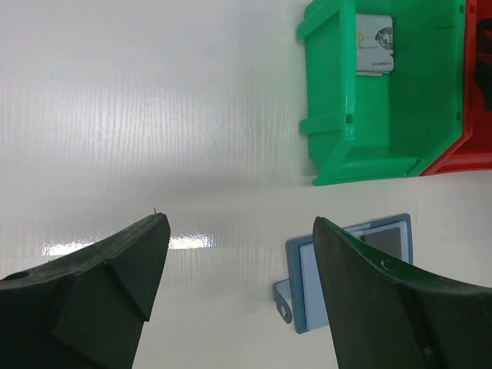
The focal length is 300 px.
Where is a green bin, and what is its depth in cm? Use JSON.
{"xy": [387, 126], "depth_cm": 32.5}
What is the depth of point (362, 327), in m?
0.083
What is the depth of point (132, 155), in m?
0.257
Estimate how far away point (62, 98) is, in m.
0.238
